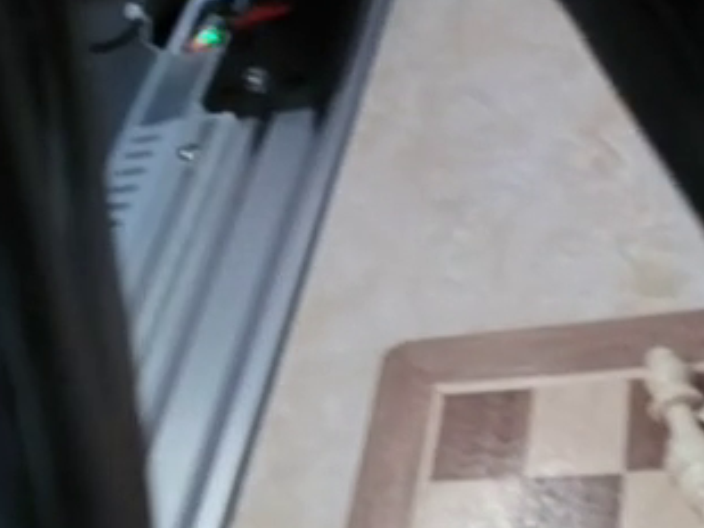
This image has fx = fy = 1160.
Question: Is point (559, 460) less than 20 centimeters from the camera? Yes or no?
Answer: No

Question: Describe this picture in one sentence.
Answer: A blurry view shows the corner of a brown and cream checkered board with a pale turned piece on it, lying on a mottled beige surface beside a silver-grey metal frame with a small green light, with dark shapes at the edges.

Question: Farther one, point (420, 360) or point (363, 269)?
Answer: Point (363, 269)

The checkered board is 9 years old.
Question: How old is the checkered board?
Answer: 9 years

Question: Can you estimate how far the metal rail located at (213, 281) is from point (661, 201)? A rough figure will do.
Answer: Around 19 centimeters

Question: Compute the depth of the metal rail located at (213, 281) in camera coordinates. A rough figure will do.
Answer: Around 48 centimeters

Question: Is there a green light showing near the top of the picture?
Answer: Yes, a small one

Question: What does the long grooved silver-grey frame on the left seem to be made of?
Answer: Metal, probably aluminium

